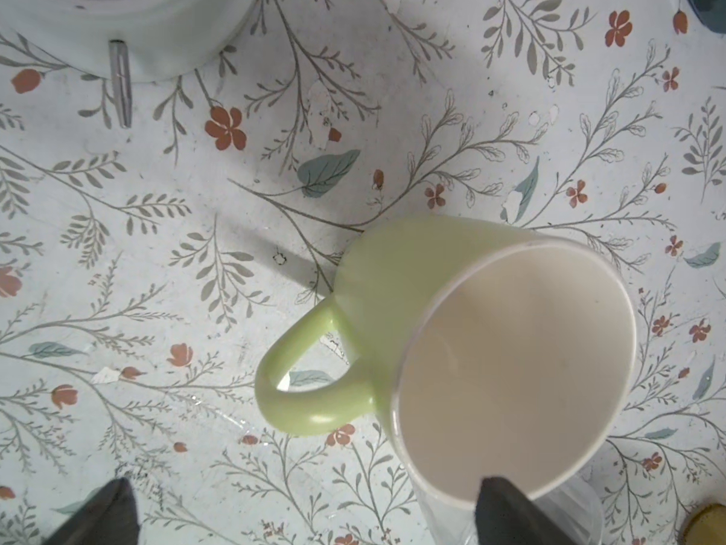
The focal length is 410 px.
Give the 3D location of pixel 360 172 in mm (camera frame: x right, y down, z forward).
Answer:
(-3, -46, 202)

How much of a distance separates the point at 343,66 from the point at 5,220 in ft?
0.528

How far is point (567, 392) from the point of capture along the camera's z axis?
0.512 ft

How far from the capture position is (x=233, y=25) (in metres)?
0.154

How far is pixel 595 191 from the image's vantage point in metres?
0.251

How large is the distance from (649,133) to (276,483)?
11.18 inches

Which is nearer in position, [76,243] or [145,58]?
[145,58]

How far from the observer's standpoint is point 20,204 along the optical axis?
0.155 meters

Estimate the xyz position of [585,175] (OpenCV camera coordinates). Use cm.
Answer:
(12.3, -5.1, 24.6)

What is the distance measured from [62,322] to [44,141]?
2.98 inches

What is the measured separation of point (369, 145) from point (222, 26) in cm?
8.1

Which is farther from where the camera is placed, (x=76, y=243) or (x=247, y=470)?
(x=247, y=470)

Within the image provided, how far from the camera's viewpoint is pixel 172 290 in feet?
0.606

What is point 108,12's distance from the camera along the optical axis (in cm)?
11.1

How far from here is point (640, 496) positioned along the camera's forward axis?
1.099ft

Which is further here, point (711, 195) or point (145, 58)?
point (711, 195)

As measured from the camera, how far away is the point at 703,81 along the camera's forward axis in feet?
0.840

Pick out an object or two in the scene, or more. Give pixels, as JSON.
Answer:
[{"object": "yellow-green mug", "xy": [489, 351]}]
